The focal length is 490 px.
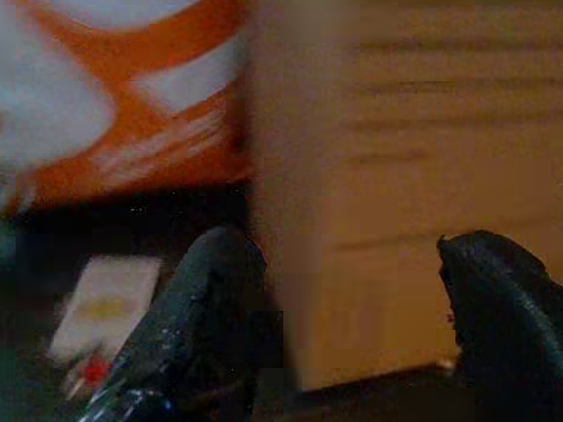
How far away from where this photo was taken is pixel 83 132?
1.171ft

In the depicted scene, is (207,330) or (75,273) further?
(75,273)

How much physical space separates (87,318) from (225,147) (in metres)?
0.165

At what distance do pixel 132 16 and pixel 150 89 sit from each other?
0.051m

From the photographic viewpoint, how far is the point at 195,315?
6.8cm

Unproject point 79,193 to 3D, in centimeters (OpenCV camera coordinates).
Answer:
(-15.8, -1.4, 39.6)

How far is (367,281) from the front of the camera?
207 millimetres

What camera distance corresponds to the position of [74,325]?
1.129ft

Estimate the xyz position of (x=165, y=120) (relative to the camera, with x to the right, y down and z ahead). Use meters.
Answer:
(-0.086, -0.068, 0.368)

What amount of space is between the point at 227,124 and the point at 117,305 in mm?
159

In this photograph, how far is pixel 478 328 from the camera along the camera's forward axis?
82mm

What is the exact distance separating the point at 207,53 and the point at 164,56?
0.030 m

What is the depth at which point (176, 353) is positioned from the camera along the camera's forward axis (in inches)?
2.47

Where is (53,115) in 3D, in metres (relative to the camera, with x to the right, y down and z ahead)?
(-0.155, -0.065, 0.343)

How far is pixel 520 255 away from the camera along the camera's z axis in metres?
0.079

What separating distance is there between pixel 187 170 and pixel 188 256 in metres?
0.333

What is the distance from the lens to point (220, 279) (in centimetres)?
7.6

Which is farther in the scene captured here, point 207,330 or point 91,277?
point 91,277

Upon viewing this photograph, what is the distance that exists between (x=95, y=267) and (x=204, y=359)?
34.4 cm

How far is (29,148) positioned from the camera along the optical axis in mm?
357

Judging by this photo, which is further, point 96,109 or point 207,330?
point 96,109
